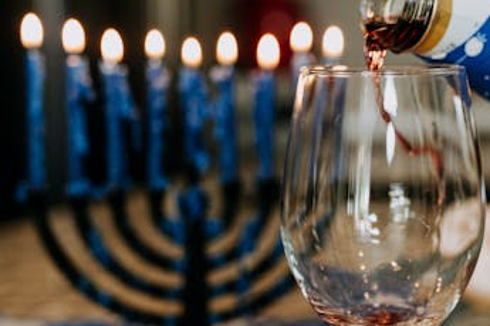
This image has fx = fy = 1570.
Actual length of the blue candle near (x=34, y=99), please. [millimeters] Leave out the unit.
96
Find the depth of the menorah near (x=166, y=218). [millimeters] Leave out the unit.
893
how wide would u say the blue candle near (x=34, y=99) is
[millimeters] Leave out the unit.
9
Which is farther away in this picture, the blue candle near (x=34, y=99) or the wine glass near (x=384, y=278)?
blue candle
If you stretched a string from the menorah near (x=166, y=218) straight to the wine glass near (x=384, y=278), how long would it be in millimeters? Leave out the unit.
256
